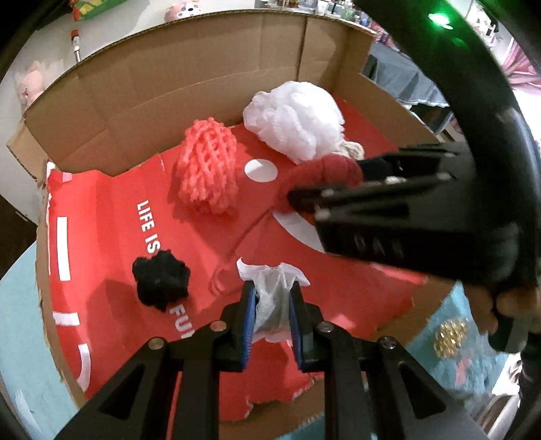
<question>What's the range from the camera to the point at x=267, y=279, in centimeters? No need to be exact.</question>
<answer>12 cm</answer>
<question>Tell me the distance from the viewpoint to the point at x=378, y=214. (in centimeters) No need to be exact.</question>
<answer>7 cm</answer>
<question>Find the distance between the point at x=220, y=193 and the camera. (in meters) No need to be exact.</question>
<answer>0.14 m</answer>
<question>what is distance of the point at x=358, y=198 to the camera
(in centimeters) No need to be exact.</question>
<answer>8 cm</answer>
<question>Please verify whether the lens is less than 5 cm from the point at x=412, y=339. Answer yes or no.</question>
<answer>No</answer>
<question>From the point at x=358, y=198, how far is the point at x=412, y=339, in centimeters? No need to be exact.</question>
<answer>11 cm</answer>
